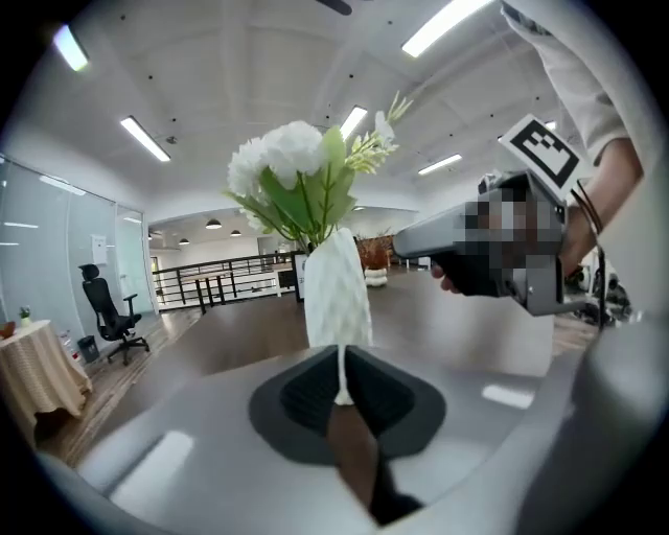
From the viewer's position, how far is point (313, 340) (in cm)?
15.2

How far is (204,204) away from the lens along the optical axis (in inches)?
103.16

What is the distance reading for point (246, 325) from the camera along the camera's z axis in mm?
413

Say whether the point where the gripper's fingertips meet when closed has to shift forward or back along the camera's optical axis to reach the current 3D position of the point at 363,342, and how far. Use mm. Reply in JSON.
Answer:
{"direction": "forward", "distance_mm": 33}

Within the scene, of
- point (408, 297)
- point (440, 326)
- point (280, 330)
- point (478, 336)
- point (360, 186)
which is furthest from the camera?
point (360, 186)

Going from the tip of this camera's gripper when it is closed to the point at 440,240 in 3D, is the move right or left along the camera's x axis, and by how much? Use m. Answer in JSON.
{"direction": "right", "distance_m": 0.072}

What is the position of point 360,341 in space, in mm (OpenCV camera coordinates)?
(21, 71, 142)

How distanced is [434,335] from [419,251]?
0.797ft

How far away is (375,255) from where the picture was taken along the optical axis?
699 mm

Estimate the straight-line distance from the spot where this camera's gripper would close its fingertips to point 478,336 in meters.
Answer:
0.296

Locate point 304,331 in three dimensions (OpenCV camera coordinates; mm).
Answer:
(-81, 157, 363)

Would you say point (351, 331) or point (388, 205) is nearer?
point (351, 331)

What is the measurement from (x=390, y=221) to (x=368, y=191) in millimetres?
1760

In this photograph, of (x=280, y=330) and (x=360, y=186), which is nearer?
(x=280, y=330)

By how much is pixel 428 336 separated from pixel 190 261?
6584 mm

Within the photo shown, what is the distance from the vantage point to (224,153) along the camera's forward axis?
8.572 ft

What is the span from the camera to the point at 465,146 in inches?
106.58

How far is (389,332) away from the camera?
0.318 metres

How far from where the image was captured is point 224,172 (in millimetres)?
2695

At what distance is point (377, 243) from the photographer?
27.26 inches

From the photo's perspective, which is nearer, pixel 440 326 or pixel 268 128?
pixel 440 326

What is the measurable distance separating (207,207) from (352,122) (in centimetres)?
319.0

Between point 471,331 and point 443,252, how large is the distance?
273 mm

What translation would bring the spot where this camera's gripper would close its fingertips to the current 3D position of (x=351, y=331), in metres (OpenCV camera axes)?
(0.004, 0.006, 0.029)

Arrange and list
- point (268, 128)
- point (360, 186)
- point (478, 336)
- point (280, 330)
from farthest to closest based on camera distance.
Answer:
point (360, 186), point (268, 128), point (280, 330), point (478, 336)

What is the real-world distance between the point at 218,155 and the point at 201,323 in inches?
160.92

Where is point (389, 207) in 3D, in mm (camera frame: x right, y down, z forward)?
(1509, -1775, 4381)
